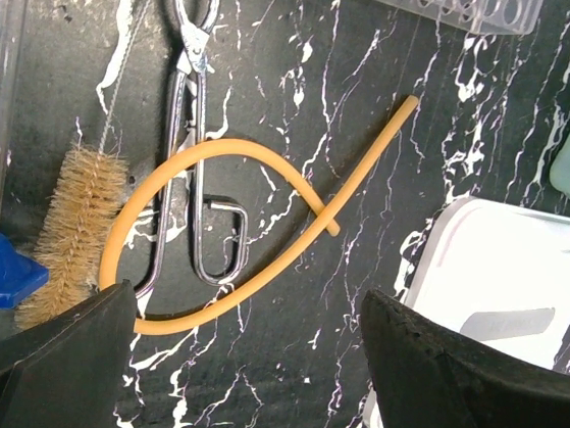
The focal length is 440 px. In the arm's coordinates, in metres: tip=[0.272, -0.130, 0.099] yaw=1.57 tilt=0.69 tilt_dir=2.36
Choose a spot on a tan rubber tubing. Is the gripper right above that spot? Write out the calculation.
Tan rubber tubing: pixel (212, 148)
Where the gripper would land: (164, 221)
Gap right in the image ≈ 0.022 m
Gap up in the image ≈ 0.034 m
Image right, in the arm's axes = (cos(yaw), sin(yaw)) = (cos(1.57), sin(1.57)) = (0.001, 1.000)
Image up, in the arm's axes = (-sin(yaw), cos(yaw)) = (-1.000, 0.001)
Move = gap right × image right + gap up × image up = 0.022 × (0.001, 1.000) + 0.034 × (-1.000, 0.001) = (-0.034, 0.022) m
New position = tip + move = (0.272, -0.130) + (-0.034, 0.022) = (0.238, -0.108) m
Distance to move = √((-0.034)² + 0.022²) = 0.040 m
Lined up (within 0.02 m)? 0.040 ≥ 0.02, so no
